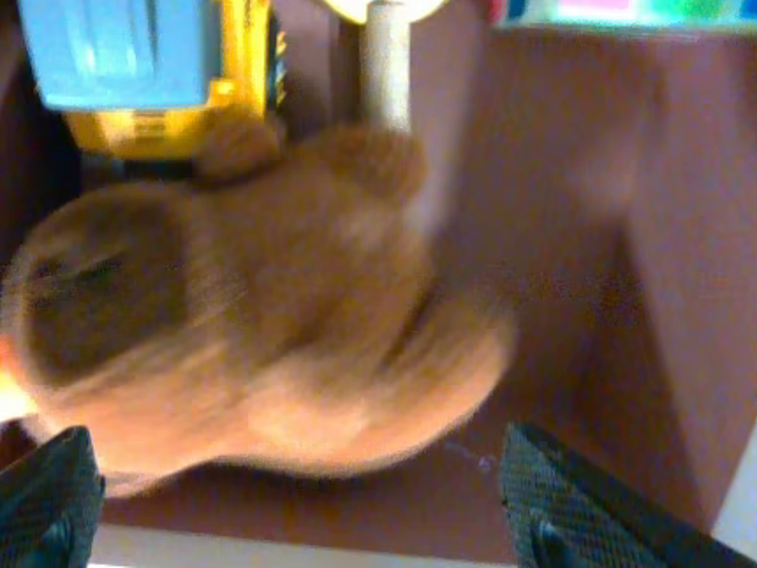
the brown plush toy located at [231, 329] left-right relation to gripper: left
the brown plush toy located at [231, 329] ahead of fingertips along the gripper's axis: 3 cm
